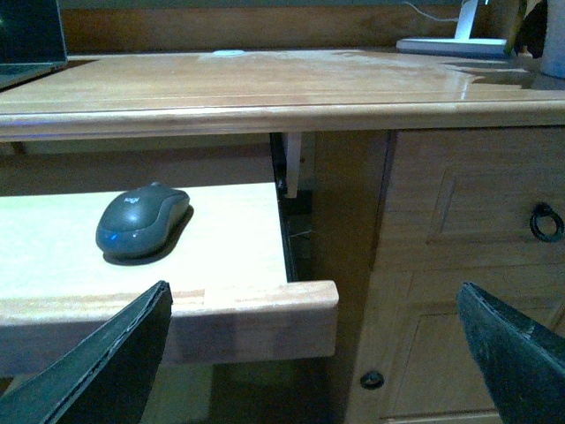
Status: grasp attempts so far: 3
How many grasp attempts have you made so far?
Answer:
I have made 3 grasp attempts so far.
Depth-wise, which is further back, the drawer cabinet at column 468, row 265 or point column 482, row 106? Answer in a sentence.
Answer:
Of the drawer cabinet at column 468, row 265 and point column 482, row 106, the more remote from the camera is the drawer cabinet at column 468, row 265.
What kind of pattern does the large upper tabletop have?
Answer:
Wood grain
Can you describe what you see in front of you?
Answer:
I see a wooden desk with a dark computer mouse on a pulled-out shelf, cabinet fronts with dark pulls to the right, and part of a monitor stand on top.
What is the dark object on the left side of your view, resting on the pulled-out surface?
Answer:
It is a computer mouse.
